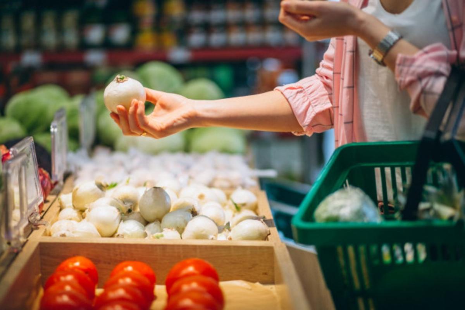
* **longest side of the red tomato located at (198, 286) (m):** 0.07
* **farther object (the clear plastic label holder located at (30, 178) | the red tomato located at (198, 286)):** clear plastic label holder
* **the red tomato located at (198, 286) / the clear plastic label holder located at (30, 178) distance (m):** 0.41
